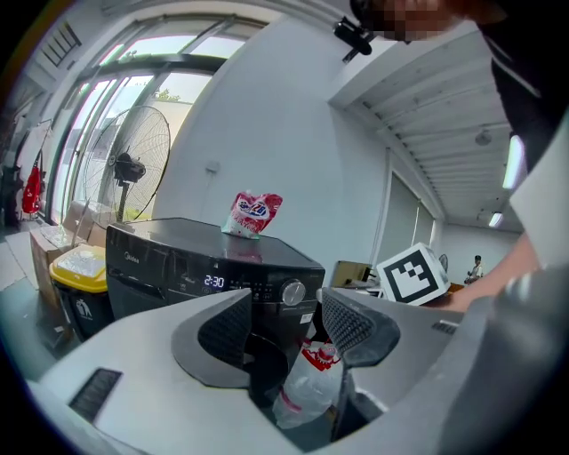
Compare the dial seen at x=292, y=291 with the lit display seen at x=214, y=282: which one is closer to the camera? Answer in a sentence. I'd say the lit display.
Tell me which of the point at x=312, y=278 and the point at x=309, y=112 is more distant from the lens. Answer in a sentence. The point at x=309, y=112 is further.
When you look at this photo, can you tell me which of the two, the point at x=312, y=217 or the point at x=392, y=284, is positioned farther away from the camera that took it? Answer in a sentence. The point at x=312, y=217 is deeper.
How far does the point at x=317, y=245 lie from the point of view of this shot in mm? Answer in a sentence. The point at x=317, y=245 sits about 1250 millimeters away.
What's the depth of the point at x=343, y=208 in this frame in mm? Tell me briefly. Roughly 1324 millimeters.
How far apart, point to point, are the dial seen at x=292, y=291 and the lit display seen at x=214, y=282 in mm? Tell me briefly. Around 178 millimeters.
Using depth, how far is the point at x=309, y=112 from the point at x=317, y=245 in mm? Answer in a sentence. I get 1339 millimeters.
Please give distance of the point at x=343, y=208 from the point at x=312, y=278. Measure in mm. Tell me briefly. Around 1154 millimeters, point to point.
